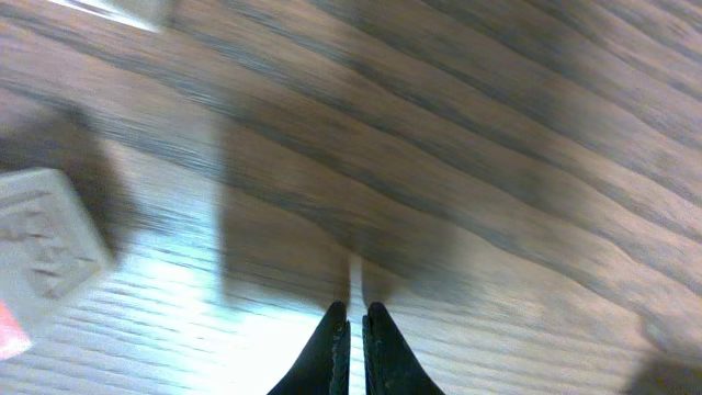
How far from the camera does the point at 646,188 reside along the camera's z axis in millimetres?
101

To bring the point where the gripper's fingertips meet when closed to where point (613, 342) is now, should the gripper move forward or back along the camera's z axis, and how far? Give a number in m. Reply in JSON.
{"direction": "forward", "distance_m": 0.018}

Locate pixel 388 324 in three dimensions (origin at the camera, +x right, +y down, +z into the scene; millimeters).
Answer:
(8, 29, 81)

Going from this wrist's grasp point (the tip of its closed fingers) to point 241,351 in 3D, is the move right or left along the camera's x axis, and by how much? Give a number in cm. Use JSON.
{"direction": "left", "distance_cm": 3.0}

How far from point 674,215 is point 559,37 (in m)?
0.065

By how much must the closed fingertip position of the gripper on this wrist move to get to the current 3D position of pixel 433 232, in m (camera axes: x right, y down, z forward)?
(0.023, -0.024, 0.001)

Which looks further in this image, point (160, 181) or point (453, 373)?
point (453, 373)

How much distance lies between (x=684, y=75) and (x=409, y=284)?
0.304 feet

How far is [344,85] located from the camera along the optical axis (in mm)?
85

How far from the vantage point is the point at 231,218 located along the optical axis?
90 millimetres

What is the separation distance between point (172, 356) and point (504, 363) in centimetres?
9.7

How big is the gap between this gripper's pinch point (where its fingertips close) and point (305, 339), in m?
0.015

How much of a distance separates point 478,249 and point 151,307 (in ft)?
0.293

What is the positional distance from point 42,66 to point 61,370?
7.7 centimetres

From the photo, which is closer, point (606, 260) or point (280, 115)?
point (280, 115)

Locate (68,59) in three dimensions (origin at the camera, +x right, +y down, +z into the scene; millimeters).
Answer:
(-63, -30, 77)

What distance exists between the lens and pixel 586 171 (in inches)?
3.85

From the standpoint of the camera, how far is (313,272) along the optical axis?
0.095 meters

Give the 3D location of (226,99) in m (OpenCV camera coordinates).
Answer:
(-0.030, -0.023, 0.083)

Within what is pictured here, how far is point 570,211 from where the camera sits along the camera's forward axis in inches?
3.94

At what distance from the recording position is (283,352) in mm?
100

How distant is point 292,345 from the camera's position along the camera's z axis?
10.0 cm

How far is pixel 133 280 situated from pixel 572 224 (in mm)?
120

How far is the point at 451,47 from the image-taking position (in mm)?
86
